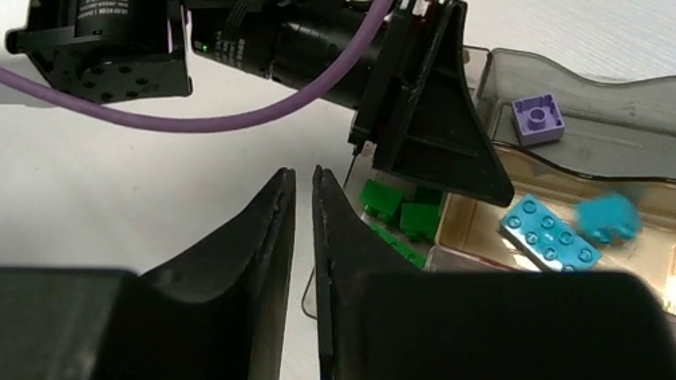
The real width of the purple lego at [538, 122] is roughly 0.035 metres.
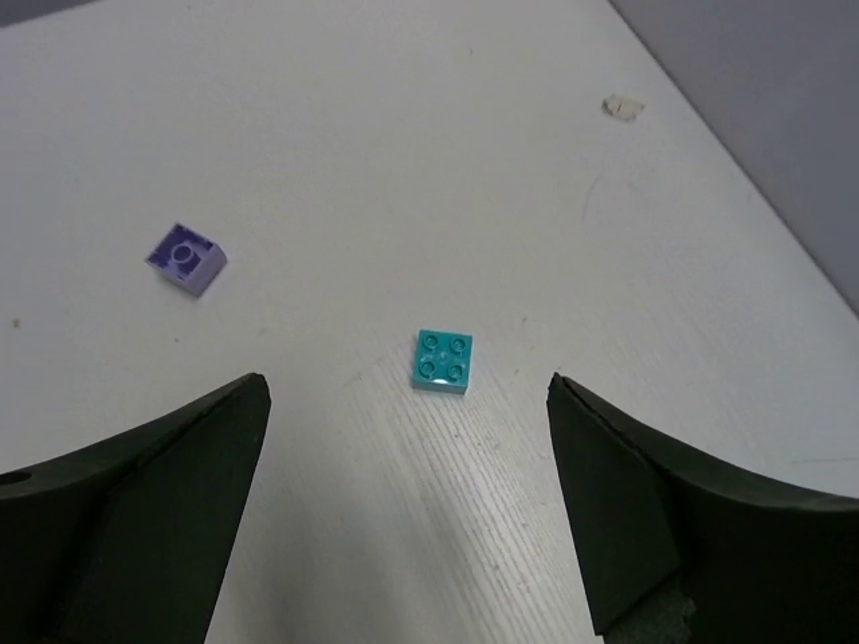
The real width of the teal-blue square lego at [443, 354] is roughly 0.032 metres.
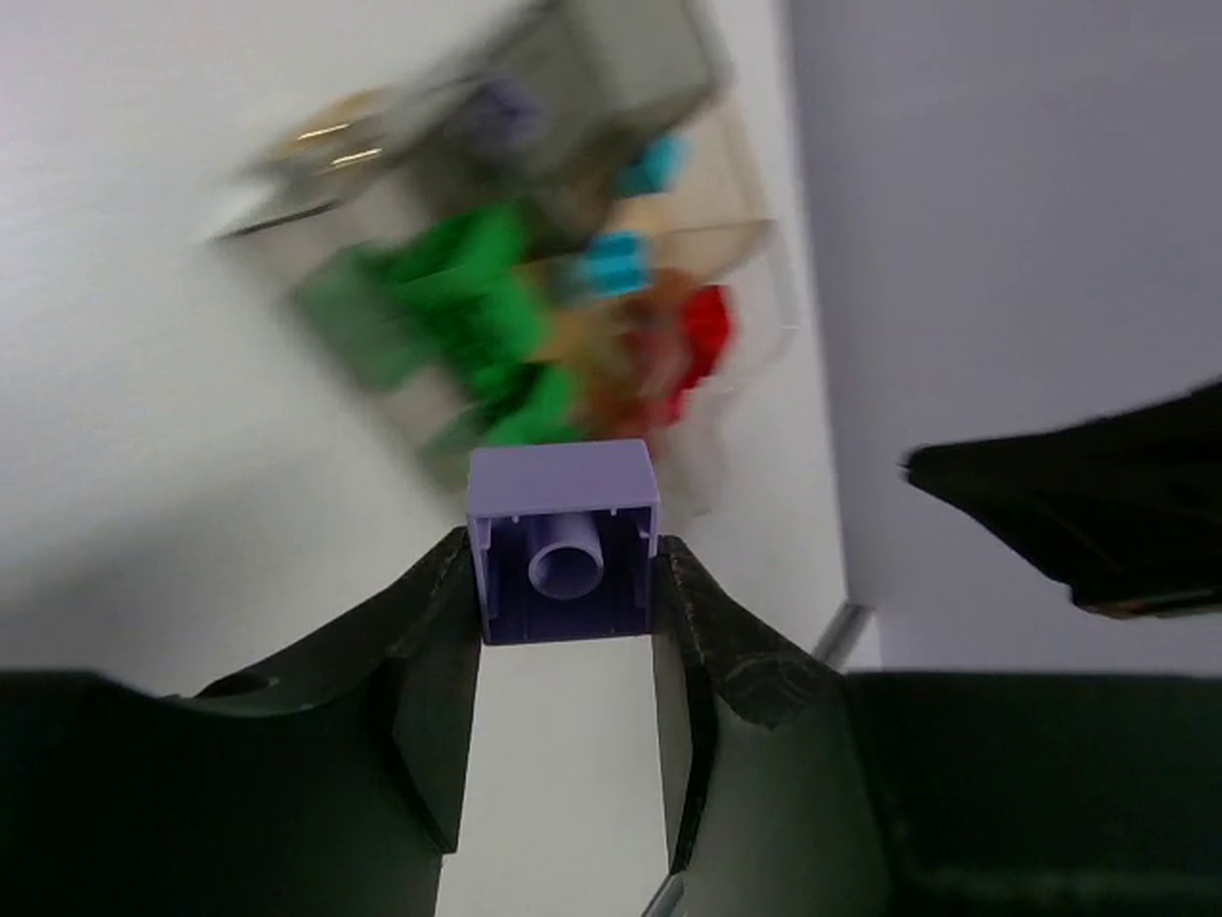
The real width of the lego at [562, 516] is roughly 0.032 metres.
